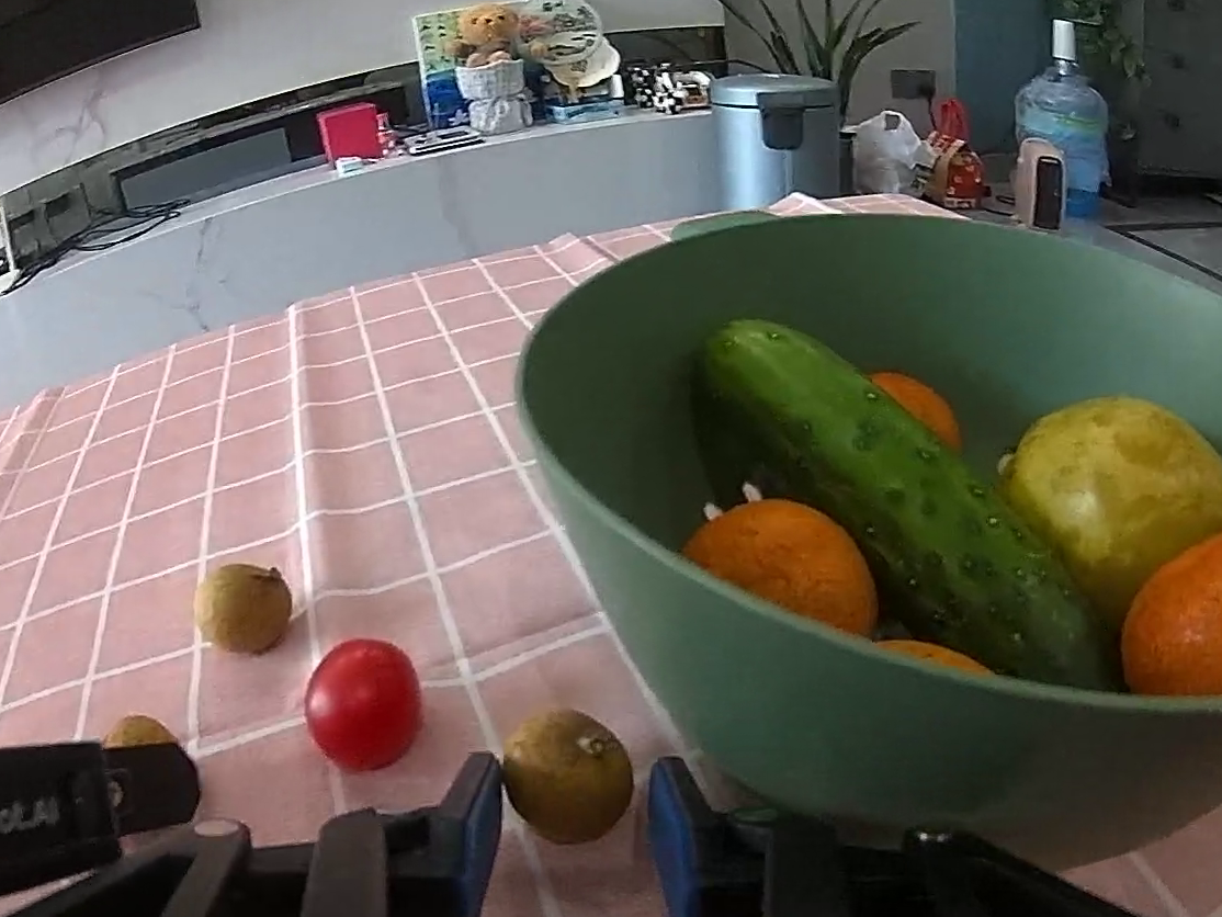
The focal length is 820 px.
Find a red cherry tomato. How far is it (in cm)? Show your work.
Location: (362, 694)
Edge pixels: (361, 640), (361, 770)
Size in pixels = 770 - 640 = 130 px
Real size ≈ 2.9 cm
Distance from the camera = focal length × real size / size in pixels = 820 × 2.9 / 130 = 18.3 cm
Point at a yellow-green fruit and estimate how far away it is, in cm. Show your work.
Location: (569, 773)
Edge pixels: (524, 819), (611, 732)
Size in pixels = √((611 - 524)² + (819 - 732)²) = 123 px
Real size ≈ 2.2 cm
Distance from the camera = focal length × real size / size in pixels = 820 × 2.2 / 123 = 14.7 cm
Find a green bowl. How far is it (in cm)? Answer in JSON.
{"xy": [1020, 324], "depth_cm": 20.9}
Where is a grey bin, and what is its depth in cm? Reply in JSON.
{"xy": [777, 121], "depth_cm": 122.9}
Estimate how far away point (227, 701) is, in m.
0.20
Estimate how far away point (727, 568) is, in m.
0.16
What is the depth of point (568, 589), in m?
0.22
